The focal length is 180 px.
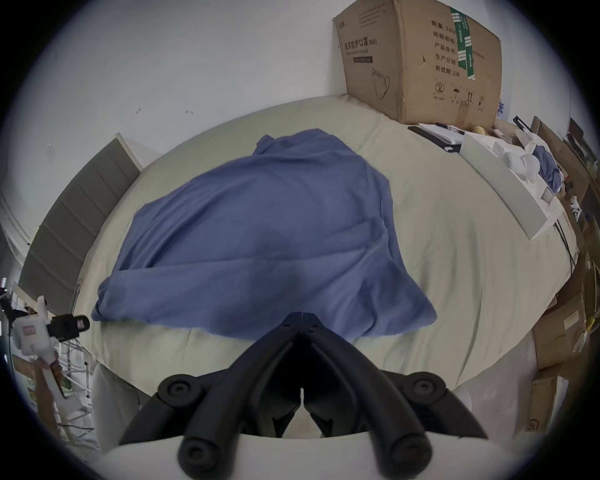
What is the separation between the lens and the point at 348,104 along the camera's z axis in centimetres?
59.5

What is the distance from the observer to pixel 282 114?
24.70 inches

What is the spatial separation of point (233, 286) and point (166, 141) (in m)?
1.26

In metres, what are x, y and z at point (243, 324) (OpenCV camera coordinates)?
(-0.061, 0.092, 0.175)

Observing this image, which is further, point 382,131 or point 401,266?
point 382,131

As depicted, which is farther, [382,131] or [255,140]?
[255,140]

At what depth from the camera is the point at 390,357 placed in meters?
0.13

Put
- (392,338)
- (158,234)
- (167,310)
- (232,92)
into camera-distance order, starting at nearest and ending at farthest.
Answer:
(392,338) < (167,310) < (158,234) < (232,92)

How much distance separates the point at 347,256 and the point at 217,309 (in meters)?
0.17

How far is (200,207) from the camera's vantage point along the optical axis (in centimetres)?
30.4

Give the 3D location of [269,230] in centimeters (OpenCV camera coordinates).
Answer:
(-4.3, -1.4, 25.0)

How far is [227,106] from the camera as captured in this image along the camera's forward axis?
0.78 m

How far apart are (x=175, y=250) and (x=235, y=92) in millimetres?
960

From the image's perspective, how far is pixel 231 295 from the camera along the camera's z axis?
0.20 metres

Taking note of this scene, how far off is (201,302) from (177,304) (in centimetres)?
4.8

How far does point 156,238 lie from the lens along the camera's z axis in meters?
0.31

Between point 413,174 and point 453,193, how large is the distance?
82mm

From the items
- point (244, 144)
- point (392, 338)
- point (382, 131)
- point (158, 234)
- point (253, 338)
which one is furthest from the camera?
point (244, 144)

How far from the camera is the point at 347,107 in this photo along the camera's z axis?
56.0cm

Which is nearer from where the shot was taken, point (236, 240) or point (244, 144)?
point (236, 240)

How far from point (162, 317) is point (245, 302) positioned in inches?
5.87

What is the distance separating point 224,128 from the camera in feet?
2.38

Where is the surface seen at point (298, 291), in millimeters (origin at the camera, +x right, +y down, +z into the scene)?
(-2, 54, 183)
